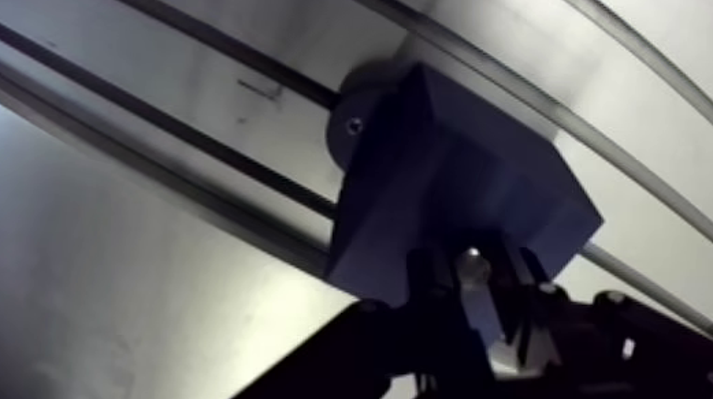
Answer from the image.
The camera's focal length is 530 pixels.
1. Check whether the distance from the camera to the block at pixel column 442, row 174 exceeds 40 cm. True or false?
False.
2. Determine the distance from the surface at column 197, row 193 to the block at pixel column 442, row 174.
Close to 14.3 cm.
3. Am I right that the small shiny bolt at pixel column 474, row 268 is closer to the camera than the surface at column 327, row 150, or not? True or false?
True.
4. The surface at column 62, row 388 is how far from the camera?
About 33.7 cm from the camera.
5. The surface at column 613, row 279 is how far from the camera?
It's about 26.7 cm away.
